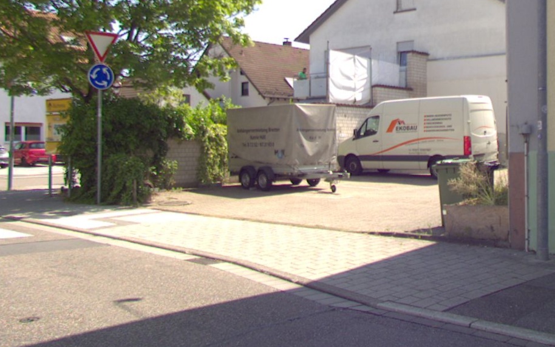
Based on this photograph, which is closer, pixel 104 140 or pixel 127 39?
pixel 104 140

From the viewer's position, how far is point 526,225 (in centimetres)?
732

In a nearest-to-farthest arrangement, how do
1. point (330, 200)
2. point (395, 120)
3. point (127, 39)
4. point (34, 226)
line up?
point (34, 226) → point (330, 200) → point (127, 39) → point (395, 120)

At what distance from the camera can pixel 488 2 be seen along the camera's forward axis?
80.0ft

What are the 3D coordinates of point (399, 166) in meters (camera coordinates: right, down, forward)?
(4.06, -0.21, 19.80)

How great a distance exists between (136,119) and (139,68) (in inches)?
58.0

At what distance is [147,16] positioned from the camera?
16.0m

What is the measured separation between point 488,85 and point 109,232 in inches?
718

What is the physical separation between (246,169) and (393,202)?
518 centimetres

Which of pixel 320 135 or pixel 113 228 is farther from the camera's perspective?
pixel 320 135

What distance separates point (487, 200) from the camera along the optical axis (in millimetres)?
8907

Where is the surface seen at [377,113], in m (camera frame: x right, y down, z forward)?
(3.47, -2.00, 20.48)

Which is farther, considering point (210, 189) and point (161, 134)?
point (210, 189)

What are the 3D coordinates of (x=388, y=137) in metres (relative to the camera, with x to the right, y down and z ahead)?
(3.75, -1.18, 20.05)

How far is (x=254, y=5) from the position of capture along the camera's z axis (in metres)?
18.3

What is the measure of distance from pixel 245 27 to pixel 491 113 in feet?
27.7

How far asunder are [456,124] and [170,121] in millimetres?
8488

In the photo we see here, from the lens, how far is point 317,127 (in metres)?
16.7

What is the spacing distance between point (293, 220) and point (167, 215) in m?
3.09

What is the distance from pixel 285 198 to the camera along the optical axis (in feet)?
51.9

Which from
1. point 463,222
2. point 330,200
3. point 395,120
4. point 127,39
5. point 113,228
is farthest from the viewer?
point 395,120

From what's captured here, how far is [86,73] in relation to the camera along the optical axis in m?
18.7

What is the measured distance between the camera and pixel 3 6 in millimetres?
14180
